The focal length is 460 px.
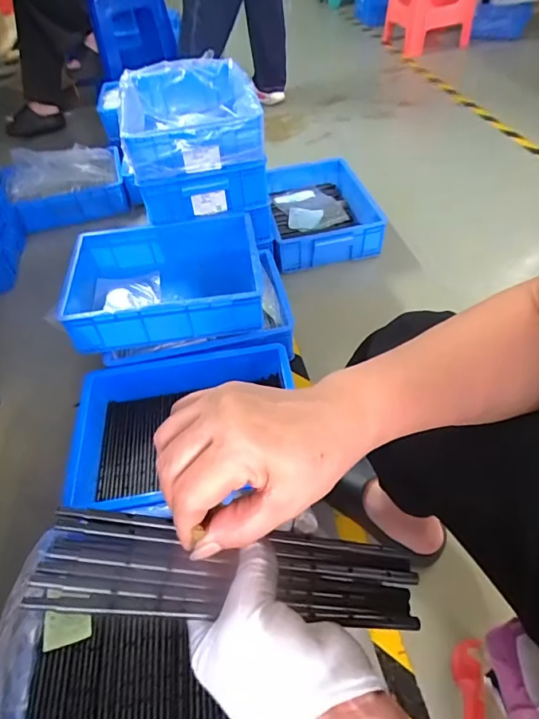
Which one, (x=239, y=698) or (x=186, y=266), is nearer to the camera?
(x=239, y=698)

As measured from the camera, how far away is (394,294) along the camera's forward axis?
1292 mm

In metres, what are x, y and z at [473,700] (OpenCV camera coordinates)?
(0.266, 0.445, 0.595)

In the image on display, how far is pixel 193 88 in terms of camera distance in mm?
1325

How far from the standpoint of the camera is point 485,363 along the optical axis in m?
0.30

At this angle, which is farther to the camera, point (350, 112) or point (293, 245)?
point (350, 112)

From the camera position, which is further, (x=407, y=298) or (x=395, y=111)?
(x=395, y=111)

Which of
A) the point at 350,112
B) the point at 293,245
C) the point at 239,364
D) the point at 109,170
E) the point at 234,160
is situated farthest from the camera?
the point at 350,112

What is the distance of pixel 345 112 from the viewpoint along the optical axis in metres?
2.05

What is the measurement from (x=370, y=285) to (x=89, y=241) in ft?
2.43

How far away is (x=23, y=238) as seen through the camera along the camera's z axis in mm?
1393

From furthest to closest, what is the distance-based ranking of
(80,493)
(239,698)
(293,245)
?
(293,245) > (80,493) > (239,698)

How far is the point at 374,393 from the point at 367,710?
16.1 centimetres

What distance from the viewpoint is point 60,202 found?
1.52m

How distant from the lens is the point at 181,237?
113.6cm

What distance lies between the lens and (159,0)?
217.4 centimetres

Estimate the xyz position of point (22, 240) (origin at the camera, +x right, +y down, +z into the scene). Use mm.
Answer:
(-752, -363, 1389)

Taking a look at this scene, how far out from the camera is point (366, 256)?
128.1 cm

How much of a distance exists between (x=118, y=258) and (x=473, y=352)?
1.00m

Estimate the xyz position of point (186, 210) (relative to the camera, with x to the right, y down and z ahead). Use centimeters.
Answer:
(-20.4, -36.9, 112.4)

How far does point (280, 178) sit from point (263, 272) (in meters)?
0.61

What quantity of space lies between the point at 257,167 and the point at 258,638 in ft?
3.44

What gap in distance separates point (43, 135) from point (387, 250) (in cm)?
206.3
